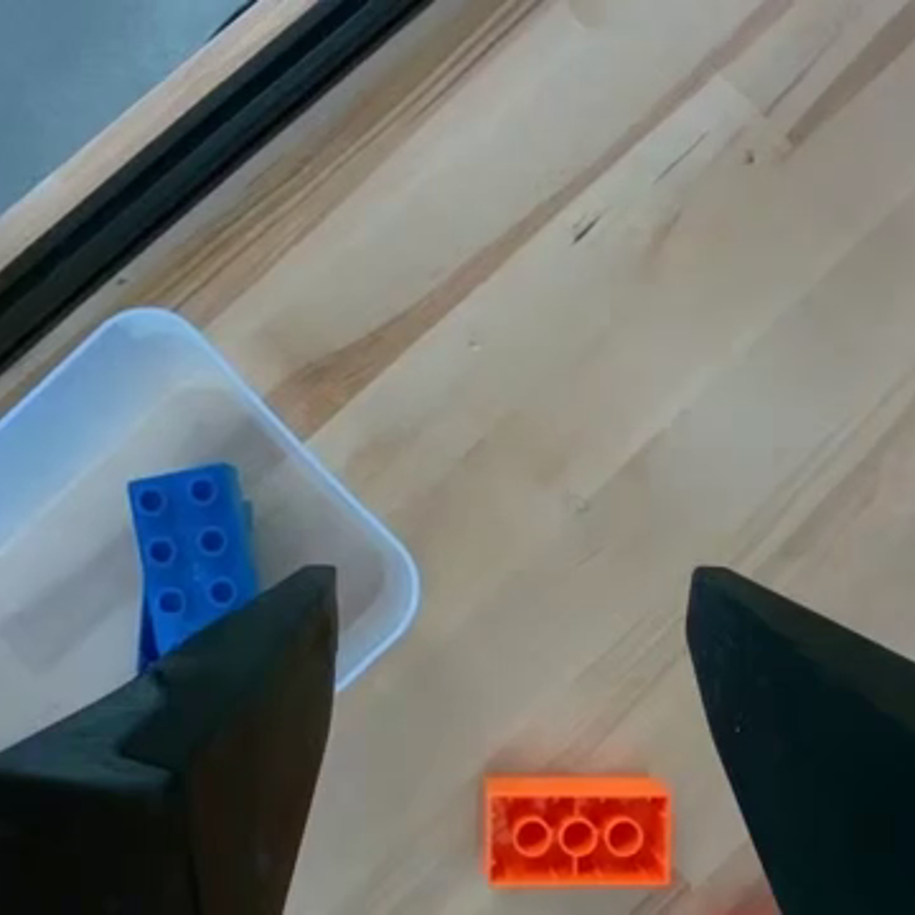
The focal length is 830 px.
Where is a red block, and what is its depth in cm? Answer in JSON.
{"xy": [580, 832], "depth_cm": 28.9}
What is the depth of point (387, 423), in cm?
30.6
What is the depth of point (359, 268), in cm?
30.9
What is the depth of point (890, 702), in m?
0.070
